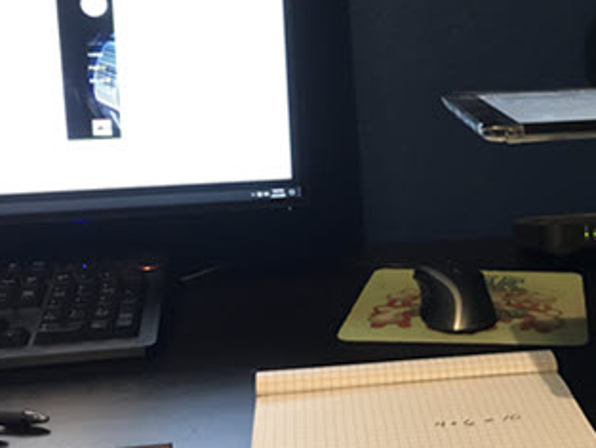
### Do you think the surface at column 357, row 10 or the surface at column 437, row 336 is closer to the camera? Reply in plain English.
In the comparison between the surface at column 357, row 10 and the surface at column 437, row 336, the closer to the camera is the surface at column 437, row 336.

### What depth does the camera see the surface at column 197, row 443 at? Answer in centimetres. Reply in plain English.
Looking through the camera, the surface at column 197, row 443 is about 81.0 cm away.

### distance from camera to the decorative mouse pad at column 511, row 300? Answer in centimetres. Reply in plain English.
The decorative mouse pad at column 511, row 300 sits 106.6 cm from the camera.

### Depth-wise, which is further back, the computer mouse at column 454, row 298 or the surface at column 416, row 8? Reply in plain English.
Of the computer mouse at column 454, row 298 and the surface at column 416, row 8, the one sitting further away is the surface at column 416, row 8.

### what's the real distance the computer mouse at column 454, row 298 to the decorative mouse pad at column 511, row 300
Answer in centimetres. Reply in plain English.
Taking depth into account, the computer mouse at column 454, row 298 and the decorative mouse pad at column 511, row 300 are 8.3 cm apart.

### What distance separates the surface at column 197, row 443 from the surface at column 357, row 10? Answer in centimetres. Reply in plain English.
Straight-line distance, the surface at column 197, row 443 to the surface at column 357, row 10: 51.8 cm.

